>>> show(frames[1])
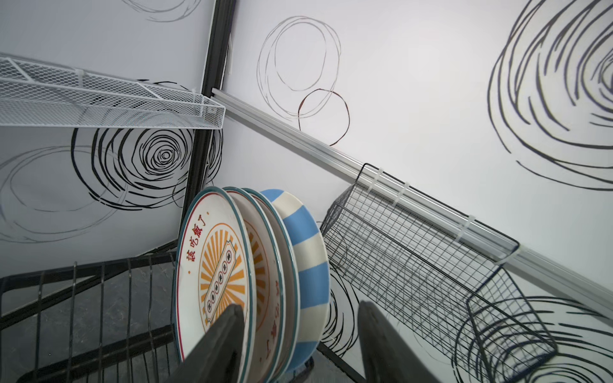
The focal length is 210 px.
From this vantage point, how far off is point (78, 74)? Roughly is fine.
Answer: 32 centimetres.
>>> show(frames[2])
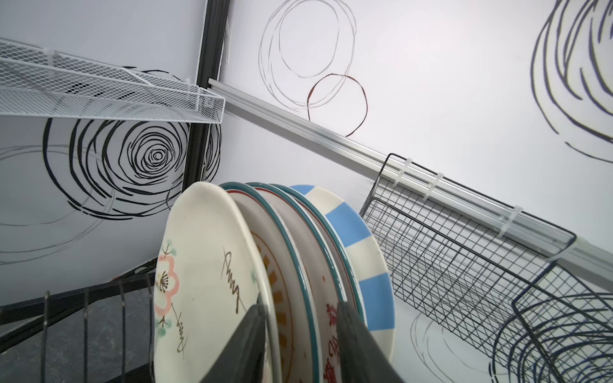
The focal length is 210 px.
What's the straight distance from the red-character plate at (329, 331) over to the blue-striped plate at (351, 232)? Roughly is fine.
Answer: 8 centimetres.
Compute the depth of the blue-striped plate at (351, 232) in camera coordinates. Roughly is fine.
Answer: 18 centimetres.
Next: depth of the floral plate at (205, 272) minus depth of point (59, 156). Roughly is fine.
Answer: -18 centimetres.
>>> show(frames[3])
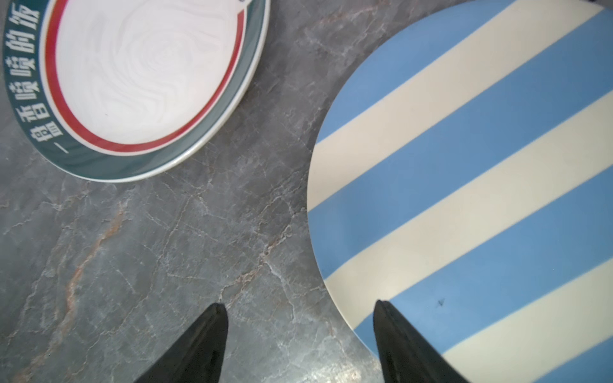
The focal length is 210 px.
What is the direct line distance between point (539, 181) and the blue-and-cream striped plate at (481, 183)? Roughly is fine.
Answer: 3 centimetres.
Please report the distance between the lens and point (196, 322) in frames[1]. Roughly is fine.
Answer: 26 centimetres.
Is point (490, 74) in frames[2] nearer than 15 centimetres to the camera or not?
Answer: No.
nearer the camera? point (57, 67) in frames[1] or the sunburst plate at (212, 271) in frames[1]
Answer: The sunburst plate at (212, 271) in frames[1].
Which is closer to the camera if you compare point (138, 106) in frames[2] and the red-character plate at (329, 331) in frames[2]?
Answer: The red-character plate at (329, 331) in frames[2].
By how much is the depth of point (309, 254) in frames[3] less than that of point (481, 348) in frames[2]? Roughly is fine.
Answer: 26 centimetres.
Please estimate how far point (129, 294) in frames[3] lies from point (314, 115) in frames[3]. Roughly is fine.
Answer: 17 centimetres.
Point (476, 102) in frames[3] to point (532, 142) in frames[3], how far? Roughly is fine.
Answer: 3 centimetres.
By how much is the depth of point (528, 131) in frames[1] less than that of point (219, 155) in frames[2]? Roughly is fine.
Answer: 25 centimetres.
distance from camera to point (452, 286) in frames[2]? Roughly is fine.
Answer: 39 centimetres.
